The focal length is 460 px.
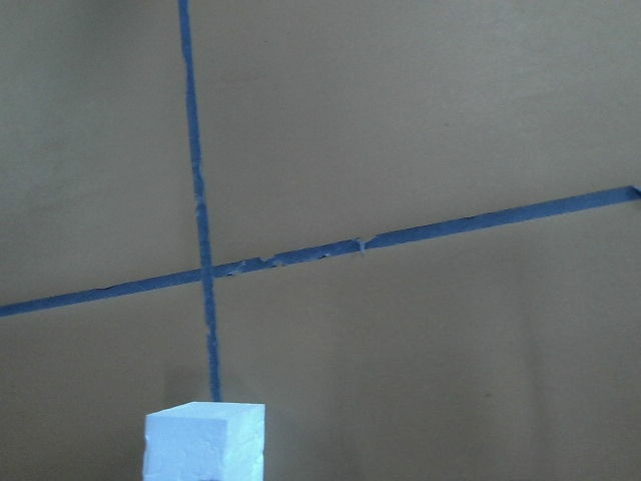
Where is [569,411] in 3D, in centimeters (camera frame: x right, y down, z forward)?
(15.4, 10.7, 28.7)

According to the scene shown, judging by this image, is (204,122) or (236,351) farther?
(204,122)

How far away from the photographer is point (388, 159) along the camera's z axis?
0.34 m

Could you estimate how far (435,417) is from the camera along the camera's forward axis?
1.010ft

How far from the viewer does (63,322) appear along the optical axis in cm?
40.3

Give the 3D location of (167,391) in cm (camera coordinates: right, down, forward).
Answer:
(-12.1, 12.0, 36.5)

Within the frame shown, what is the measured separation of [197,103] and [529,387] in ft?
1.10

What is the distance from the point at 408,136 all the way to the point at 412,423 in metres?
0.20

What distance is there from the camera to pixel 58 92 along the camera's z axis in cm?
44.7

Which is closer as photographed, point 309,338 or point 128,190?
point 309,338

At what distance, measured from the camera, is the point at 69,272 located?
0.41m

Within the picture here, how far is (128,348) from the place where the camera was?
1.249 ft

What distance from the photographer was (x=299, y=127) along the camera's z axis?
36.8 cm

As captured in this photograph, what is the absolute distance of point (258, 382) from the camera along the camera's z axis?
0.34m

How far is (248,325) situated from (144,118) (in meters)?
0.21

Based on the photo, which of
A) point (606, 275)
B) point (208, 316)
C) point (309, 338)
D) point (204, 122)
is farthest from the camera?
point (204, 122)

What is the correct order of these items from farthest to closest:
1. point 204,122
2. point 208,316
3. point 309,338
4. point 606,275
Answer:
point 204,122, point 208,316, point 309,338, point 606,275

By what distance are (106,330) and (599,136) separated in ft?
1.31

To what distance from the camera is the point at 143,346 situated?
0.38 m

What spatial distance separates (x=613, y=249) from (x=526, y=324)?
7.2cm

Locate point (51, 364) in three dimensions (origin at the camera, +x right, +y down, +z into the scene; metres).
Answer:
(-0.233, 0.108, 0.399)

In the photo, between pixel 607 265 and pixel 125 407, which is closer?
pixel 607 265

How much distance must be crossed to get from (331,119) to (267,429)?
238mm
